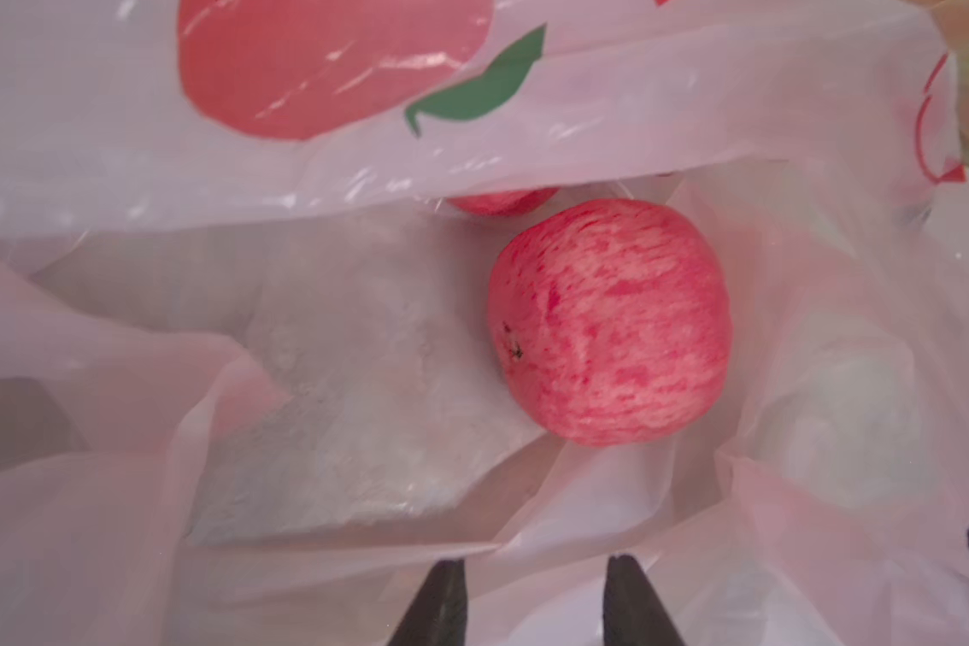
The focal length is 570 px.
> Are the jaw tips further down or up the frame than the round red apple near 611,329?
In the frame, the jaw tips appear further down.
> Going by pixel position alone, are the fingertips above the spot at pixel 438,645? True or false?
True.
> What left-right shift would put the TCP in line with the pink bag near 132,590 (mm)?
For the pink bag near 132,590: 100 mm to the left.
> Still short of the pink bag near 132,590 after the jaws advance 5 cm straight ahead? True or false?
False
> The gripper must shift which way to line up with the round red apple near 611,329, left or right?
My answer: right.
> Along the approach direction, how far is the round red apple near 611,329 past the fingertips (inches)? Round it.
About 3 in along the axis.
